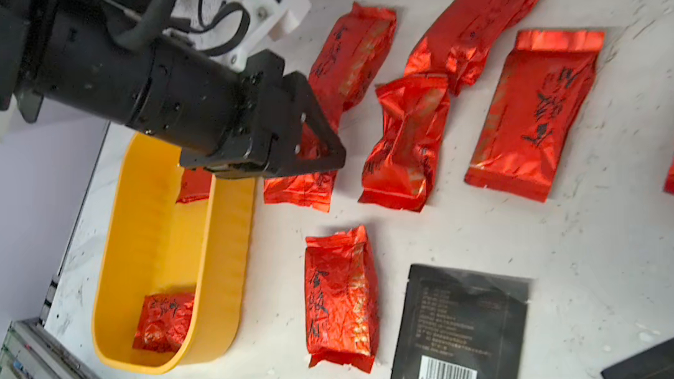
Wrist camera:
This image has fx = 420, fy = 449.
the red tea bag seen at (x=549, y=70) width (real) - 53 mm
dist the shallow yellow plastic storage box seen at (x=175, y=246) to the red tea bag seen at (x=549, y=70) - 389 mm
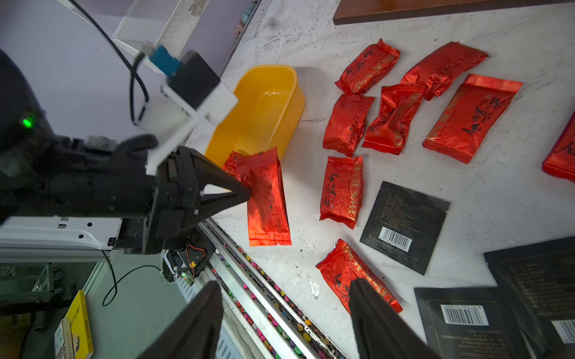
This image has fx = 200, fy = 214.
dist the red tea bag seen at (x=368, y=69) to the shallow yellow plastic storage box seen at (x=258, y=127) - 243 mm
